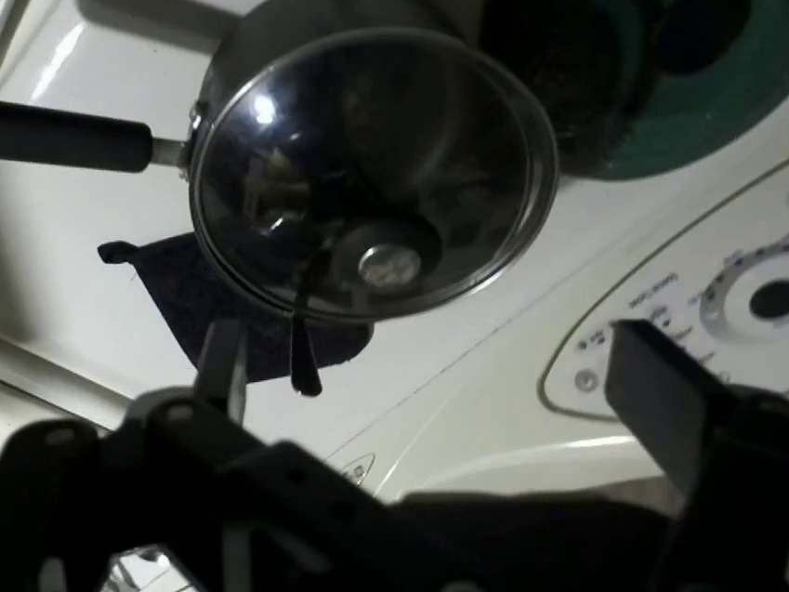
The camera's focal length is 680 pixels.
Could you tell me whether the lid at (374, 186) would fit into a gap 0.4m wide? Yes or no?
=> yes
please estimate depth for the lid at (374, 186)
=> approximately 0.360m
